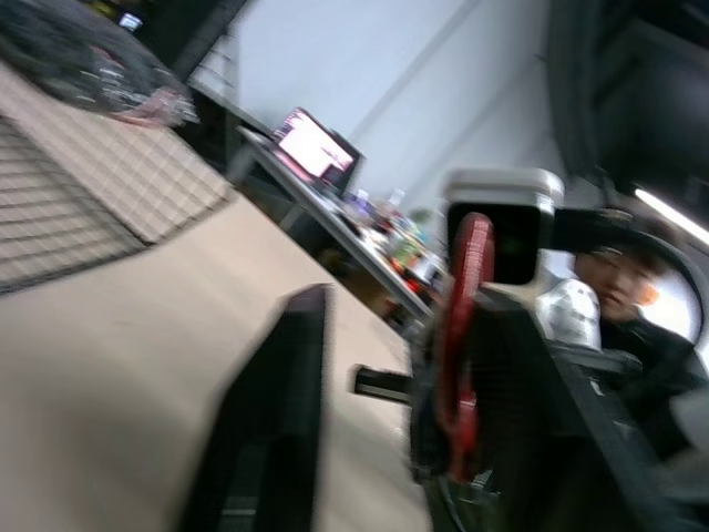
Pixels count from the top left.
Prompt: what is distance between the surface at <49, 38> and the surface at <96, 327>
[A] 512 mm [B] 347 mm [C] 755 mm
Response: [B]

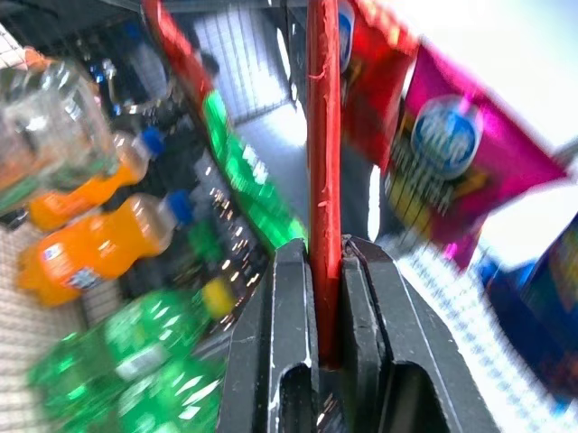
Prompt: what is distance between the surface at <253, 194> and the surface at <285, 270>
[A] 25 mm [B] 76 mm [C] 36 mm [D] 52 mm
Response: [B]

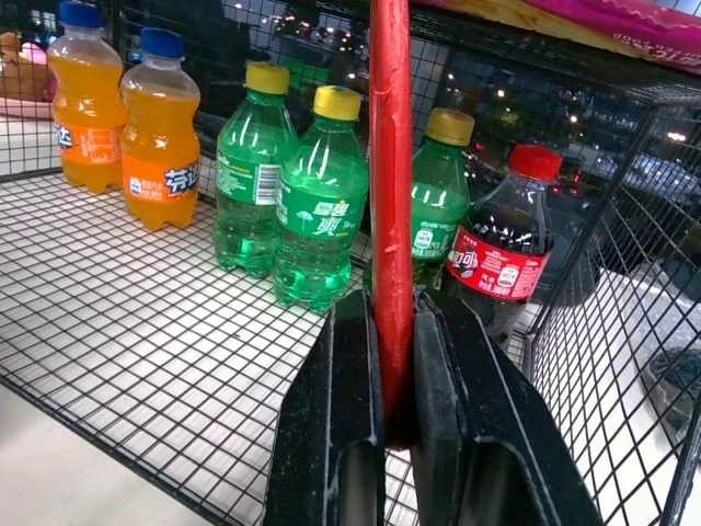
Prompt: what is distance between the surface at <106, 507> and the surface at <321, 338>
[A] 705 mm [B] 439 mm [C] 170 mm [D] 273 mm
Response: [C]

